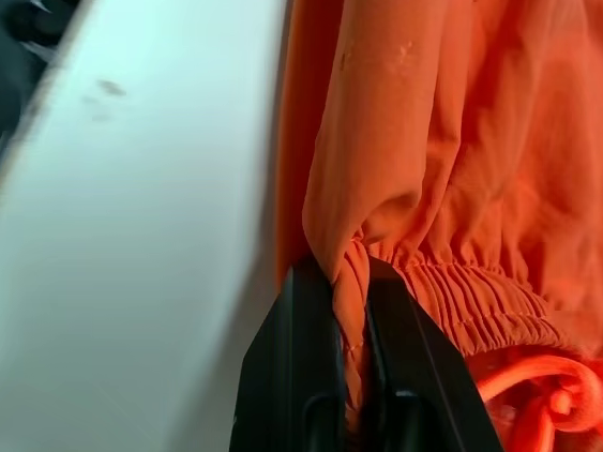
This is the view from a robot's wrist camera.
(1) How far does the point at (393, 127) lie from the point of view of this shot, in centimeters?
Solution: 7.5cm.
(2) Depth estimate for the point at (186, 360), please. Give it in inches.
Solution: Maybe 3.7in.
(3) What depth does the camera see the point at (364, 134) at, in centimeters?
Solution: 7.4cm.
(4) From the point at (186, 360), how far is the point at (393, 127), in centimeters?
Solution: I get 6.6cm.
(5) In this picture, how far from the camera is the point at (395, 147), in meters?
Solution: Somewhere near 0.075m.
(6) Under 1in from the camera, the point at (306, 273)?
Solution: no
